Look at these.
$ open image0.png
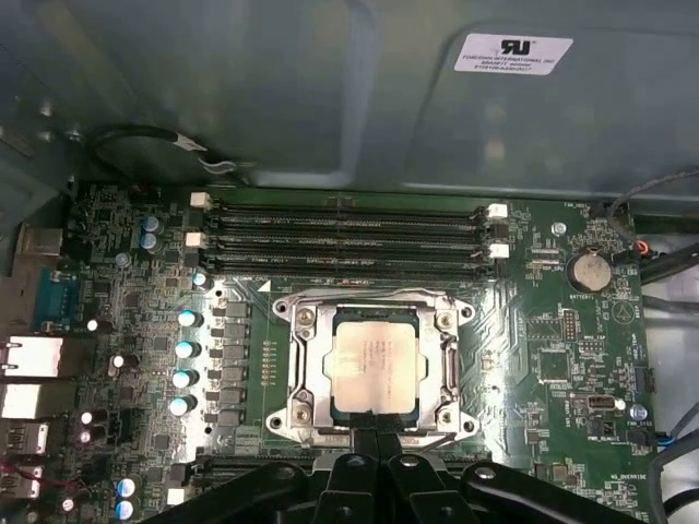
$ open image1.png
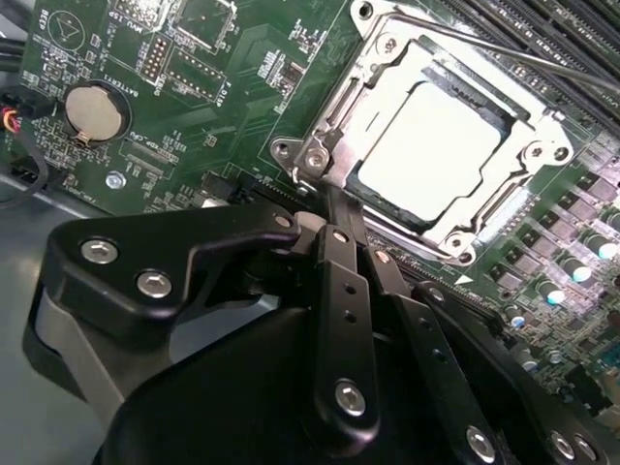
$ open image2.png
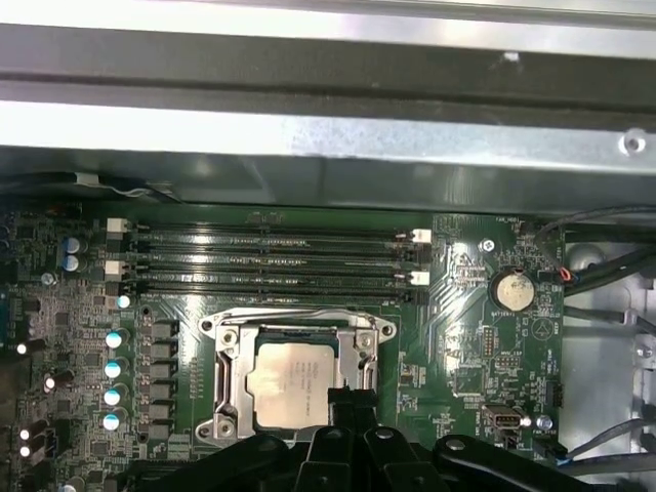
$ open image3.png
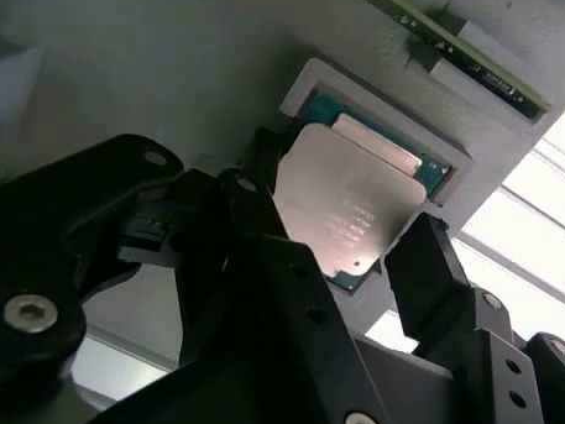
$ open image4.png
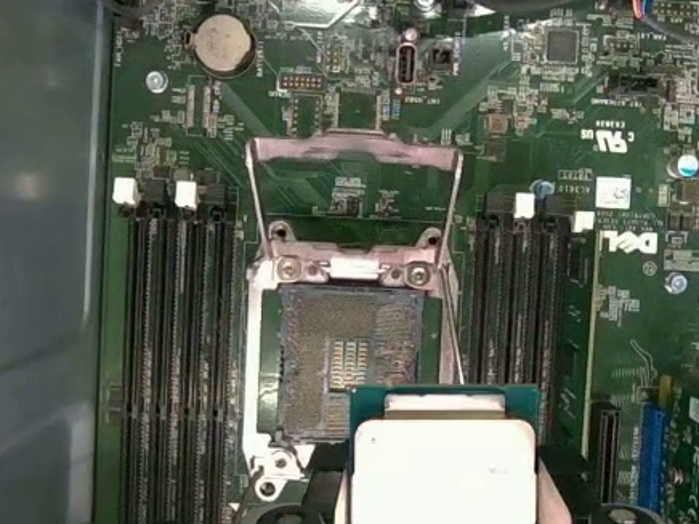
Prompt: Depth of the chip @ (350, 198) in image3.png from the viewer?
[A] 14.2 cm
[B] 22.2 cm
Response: [A]

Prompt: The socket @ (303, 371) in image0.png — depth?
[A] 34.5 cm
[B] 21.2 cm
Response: [B]

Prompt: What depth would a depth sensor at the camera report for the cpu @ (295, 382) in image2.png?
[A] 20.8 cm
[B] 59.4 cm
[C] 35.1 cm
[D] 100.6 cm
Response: [A]

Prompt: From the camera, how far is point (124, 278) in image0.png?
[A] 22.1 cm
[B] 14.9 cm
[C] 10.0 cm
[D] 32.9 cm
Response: [A]

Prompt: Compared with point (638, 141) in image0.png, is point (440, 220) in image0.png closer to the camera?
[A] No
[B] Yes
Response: [A]

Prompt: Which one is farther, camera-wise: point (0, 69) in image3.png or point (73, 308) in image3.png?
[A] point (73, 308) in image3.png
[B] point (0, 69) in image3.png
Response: [B]

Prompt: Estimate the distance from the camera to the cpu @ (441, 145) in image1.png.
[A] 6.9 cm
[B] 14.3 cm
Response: [B]

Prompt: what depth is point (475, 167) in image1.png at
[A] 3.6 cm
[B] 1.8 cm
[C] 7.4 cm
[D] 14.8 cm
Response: [D]

